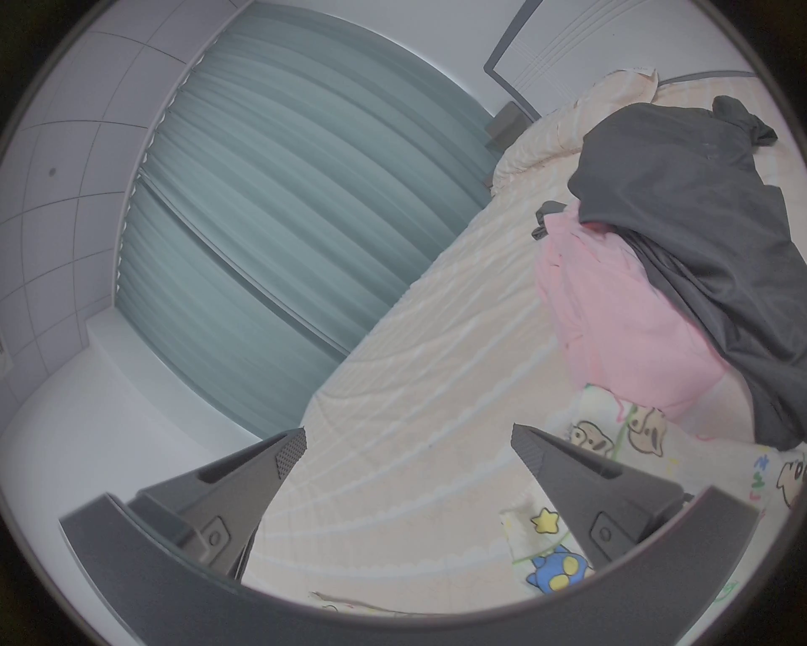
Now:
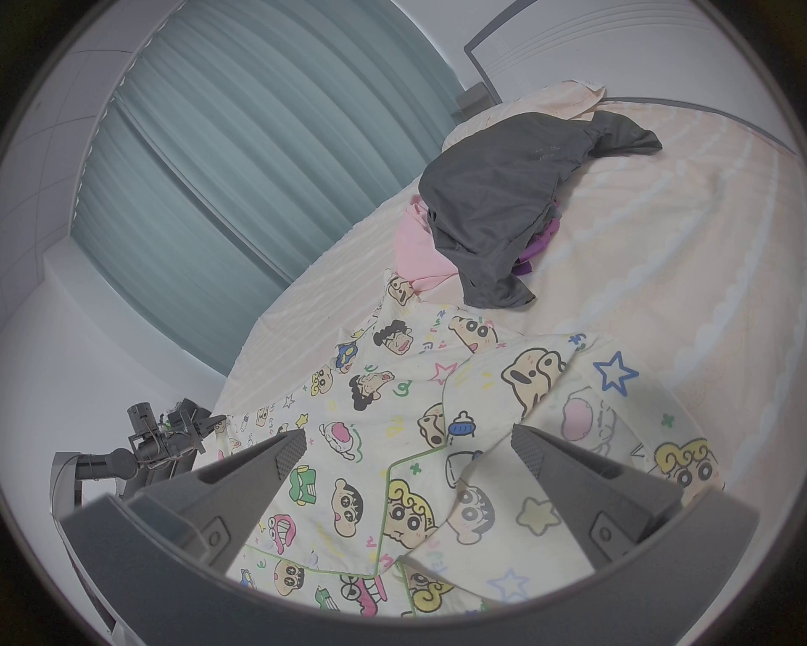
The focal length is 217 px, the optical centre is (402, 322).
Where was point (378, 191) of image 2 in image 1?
[430, 245]
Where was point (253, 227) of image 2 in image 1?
[300, 299]
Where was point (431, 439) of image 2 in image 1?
out of view
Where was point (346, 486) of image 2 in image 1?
out of view
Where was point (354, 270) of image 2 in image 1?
[448, 355]
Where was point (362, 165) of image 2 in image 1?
[408, 217]
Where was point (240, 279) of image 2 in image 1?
[292, 353]
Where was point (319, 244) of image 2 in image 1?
[376, 311]
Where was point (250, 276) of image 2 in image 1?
[302, 349]
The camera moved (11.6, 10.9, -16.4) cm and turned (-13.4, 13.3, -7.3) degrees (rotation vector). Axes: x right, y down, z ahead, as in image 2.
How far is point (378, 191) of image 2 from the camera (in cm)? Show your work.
In image 1: (430, 245)
Lens distortion: too large to triangulate
Depth ≈ 124.1 cm
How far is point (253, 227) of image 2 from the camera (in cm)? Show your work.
In image 1: (300, 299)
Lens distortion: too large to triangulate
Depth ≈ 121.7 cm
